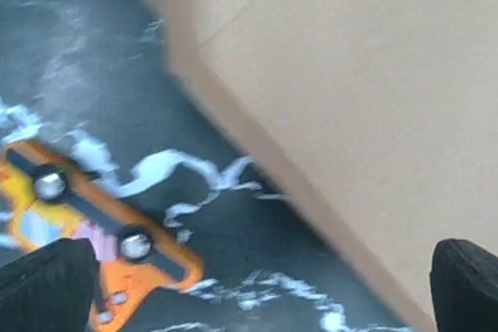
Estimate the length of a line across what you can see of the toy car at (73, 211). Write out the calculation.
True size ≈ 7.8 cm
Edges: (14, 143), (147, 295)
Size in pixels = sqrt((147 - 14)^2 + (295 - 143)^2) = 202 px
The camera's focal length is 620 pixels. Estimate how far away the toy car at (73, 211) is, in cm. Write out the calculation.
Distance = focal length * true size / size in pixels = 620 * 7.8 / 202 = 23.9 cm
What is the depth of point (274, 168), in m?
0.265
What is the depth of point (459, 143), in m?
0.276
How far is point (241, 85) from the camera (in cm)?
26.0
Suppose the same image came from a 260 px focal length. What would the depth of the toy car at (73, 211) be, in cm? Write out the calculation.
Distance = focal length * true size / size in pixels = 260 * 7.8 / 202 = 10.0 cm
